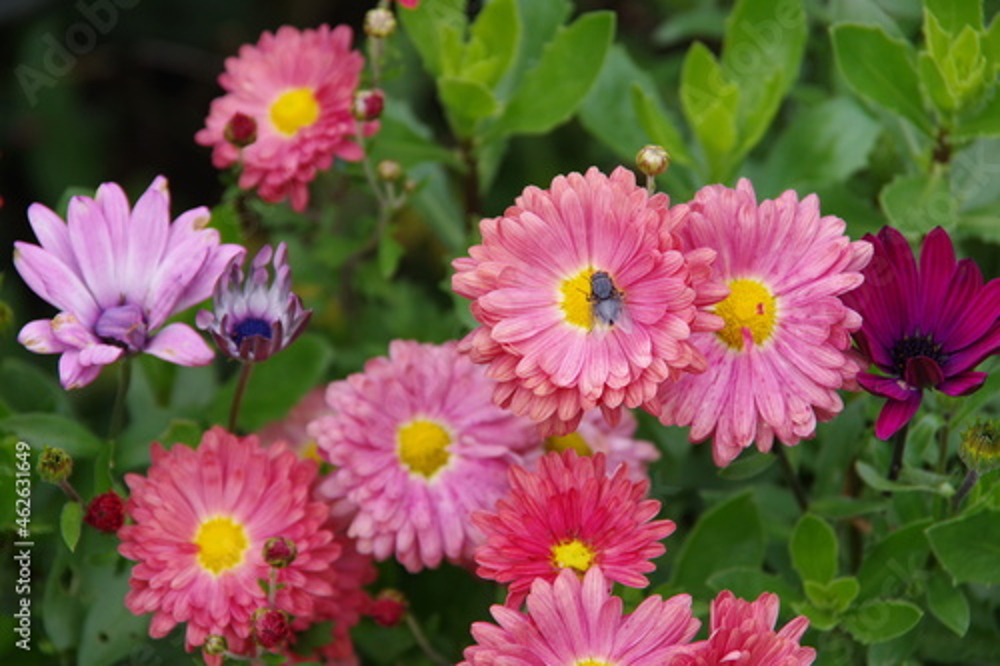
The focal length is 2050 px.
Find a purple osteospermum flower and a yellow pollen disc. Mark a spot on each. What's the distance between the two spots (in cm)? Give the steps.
Purple osteospermum flower: pixel (119, 279), depth ~ 39.9 cm
Yellow pollen disc: pixel (747, 313), depth ~ 38.1 cm
Difference in the image plane ~ 12.0 cm
Depth difference = 39.9 - 38.1 = 1.8 cm
Distance = sqrt(difference in the image plane**2 + depth difference**2) = sqrt(12.0**2 + 1.8**2) = 12.1 cm
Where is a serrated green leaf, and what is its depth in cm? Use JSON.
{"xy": [881, 71], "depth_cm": 43.8}
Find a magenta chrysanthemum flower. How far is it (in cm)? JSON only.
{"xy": [769, 323], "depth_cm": 38.1}
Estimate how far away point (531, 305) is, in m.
0.37
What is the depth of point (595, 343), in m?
0.37
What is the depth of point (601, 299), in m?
0.38
